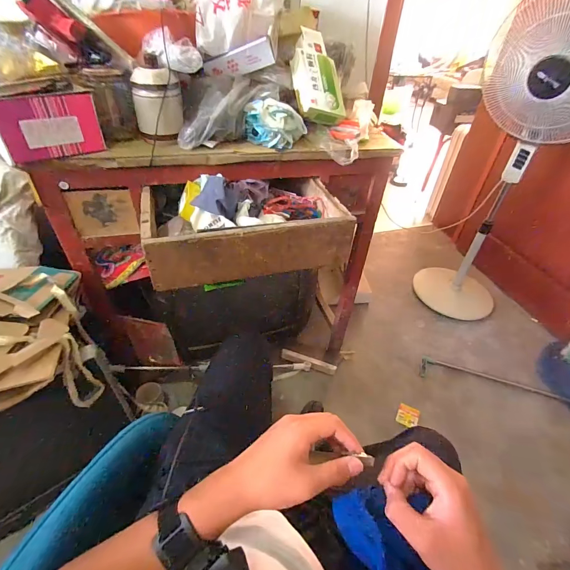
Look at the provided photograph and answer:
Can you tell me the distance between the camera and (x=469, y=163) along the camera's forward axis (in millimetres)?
1773

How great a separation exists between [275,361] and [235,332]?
19.1cm

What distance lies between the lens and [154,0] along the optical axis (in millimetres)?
614

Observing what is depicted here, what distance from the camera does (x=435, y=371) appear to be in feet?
4.07

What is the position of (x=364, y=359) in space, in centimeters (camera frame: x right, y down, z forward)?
(30.8, 28.7, 123.2)

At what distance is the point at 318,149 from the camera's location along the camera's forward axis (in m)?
0.73

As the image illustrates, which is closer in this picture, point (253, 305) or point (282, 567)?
point (282, 567)

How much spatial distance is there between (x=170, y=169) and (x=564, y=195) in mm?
1596

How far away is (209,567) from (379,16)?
1388 mm

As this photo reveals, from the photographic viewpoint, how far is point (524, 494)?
3.123 feet

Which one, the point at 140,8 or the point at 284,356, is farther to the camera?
the point at 284,356

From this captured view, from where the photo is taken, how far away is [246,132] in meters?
0.74

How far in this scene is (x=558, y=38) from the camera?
33.31 inches

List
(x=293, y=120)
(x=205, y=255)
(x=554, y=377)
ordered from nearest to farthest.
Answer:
(x=205, y=255) < (x=293, y=120) < (x=554, y=377)

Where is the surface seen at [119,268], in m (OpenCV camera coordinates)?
(-0.521, -0.052, 1.005)

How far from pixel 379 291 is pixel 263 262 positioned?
1.08 m

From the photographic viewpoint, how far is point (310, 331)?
4.199 feet

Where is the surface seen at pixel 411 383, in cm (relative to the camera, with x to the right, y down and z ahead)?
(48.1, 37.4, 120.8)

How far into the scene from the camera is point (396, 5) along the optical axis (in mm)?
1026

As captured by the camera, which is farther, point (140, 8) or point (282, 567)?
point (140, 8)

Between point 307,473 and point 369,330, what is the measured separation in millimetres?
1185

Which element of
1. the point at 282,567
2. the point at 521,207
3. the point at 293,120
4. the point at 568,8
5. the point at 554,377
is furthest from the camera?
the point at 521,207

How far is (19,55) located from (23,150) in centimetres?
15.9
